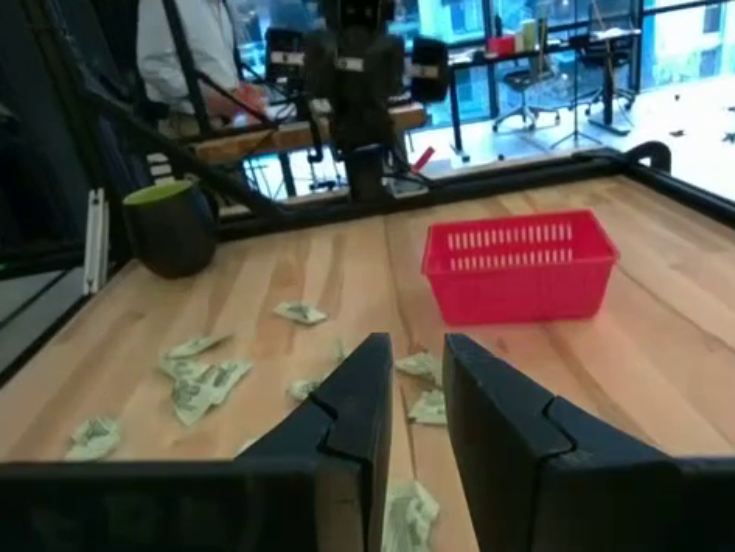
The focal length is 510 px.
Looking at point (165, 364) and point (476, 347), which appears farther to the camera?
point (165, 364)

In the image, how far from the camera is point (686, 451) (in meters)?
0.27

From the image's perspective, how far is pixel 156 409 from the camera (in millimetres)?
396

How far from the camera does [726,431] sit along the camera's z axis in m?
0.28

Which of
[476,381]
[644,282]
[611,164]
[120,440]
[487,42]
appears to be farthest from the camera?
[487,42]

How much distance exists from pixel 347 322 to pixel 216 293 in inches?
7.52

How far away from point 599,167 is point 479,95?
373.0cm

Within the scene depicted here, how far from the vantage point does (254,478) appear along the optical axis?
0.116ft

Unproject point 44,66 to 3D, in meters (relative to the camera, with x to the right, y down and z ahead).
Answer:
(-0.408, -0.265, 0.642)

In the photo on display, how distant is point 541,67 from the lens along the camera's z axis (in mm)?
3987

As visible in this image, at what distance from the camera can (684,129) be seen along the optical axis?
368.7 centimetres

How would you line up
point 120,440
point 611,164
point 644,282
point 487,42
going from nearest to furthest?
point 120,440
point 644,282
point 611,164
point 487,42

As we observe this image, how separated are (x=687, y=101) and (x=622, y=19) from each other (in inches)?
35.63

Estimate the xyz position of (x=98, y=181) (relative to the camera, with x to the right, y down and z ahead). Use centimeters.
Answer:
(-37.2, -13.2, 70.7)

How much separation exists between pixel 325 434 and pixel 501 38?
14.220 feet

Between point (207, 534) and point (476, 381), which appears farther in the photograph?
point (476, 381)

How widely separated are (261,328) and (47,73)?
0.46m

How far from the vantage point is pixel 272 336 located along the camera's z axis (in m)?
0.47

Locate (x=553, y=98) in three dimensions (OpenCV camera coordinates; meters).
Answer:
(1.543, -1.463, 4.128)

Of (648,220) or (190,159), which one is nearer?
(648,220)

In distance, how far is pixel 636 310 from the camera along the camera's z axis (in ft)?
1.33

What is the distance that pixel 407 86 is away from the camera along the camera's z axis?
0.52m

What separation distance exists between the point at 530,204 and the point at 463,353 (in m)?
0.62
